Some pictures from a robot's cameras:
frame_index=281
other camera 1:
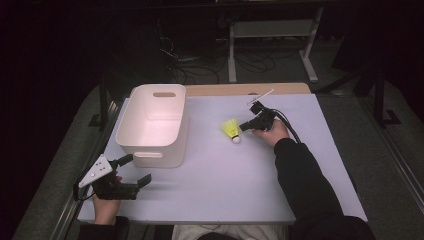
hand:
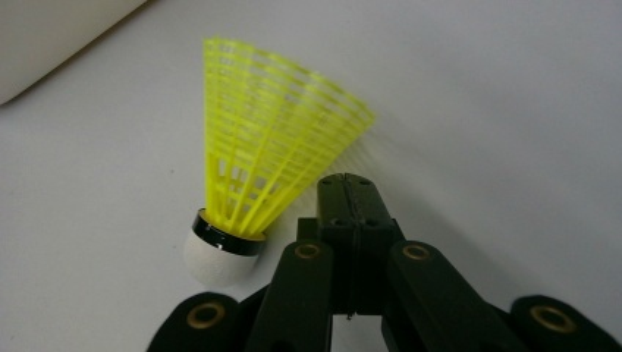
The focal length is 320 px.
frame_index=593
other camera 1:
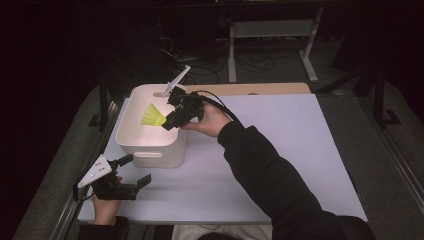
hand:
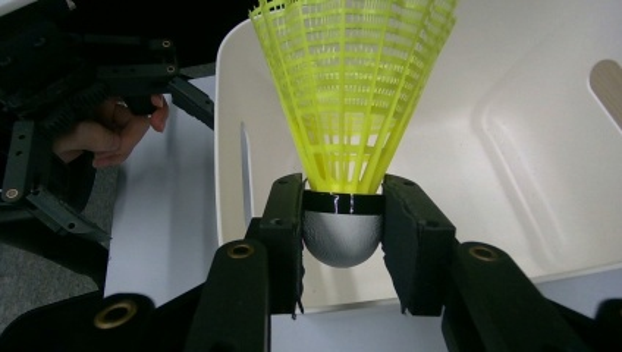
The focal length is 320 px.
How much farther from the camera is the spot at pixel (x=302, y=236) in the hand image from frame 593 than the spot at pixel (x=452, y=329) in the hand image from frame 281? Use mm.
49 mm
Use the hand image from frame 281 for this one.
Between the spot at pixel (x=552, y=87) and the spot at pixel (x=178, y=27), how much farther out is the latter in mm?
72 mm
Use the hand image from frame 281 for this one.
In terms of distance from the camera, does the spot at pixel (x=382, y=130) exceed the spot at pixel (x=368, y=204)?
yep
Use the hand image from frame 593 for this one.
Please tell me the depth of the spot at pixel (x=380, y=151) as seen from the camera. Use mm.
93 mm
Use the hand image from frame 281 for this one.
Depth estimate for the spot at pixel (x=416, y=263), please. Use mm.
66 mm
